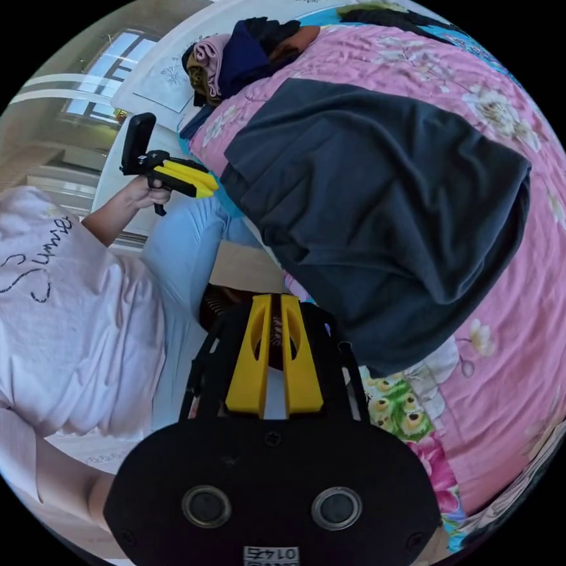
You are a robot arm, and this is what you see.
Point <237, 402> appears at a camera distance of 2.2 in.
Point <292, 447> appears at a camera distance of 1.5 in.
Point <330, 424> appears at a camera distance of 1.8 in.
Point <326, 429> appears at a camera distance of 1.7 in.
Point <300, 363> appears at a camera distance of 2.8 in.
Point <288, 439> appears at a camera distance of 1.6 in.
